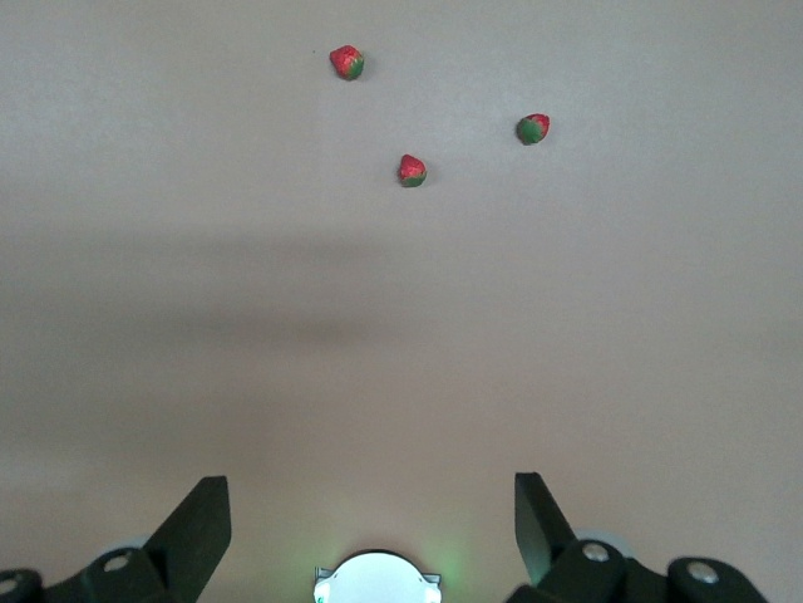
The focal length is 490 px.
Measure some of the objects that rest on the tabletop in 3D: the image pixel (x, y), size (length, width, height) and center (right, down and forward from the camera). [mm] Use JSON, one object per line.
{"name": "red strawberry", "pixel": [346, 60], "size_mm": [32, 32, 25], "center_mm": [-58, -261, 532]}
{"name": "red strawberry", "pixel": [532, 128], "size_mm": [30, 28, 23], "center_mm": [148, -195, 548]}

